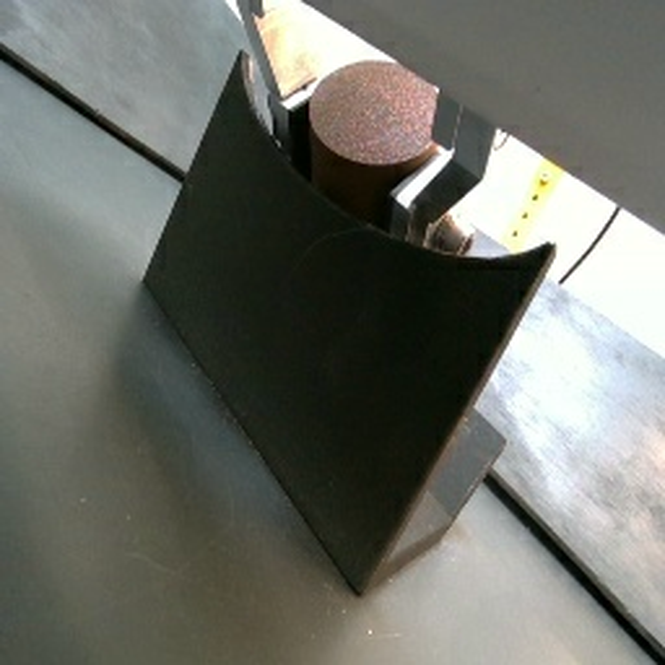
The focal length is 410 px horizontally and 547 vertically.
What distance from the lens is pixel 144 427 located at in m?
0.093

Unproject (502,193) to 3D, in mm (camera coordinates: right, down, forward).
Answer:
(248, -149, 564)

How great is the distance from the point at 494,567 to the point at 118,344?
16.3cm

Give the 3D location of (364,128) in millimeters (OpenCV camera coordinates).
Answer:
(12, -46, 121)

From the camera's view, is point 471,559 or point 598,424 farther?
point 598,424

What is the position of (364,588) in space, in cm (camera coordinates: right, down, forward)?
(1.0, 4.6, 9.9)

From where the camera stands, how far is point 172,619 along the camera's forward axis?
0.062 meters

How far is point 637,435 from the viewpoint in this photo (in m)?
0.312

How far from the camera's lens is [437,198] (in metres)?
0.109

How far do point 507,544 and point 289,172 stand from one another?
185 millimetres

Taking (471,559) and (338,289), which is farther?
(471,559)

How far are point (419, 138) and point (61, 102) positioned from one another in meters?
0.337

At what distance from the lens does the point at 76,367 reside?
3.64 inches

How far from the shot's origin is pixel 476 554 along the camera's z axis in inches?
6.80

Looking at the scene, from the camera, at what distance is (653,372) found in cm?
34.7

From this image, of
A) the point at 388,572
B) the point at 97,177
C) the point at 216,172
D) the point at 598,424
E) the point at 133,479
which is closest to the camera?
the point at 133,479

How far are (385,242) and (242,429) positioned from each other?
59mm

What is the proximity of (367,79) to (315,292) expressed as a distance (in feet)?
0.192

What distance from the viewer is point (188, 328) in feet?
0.468

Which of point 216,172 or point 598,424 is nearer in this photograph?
point 216,172

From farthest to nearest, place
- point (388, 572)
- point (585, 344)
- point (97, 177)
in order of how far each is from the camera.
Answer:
point (585, 344)
point (97, 177)
point (388, 572)

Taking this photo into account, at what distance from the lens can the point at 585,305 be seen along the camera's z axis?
393 millimetres

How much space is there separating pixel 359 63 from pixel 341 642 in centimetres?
12.8
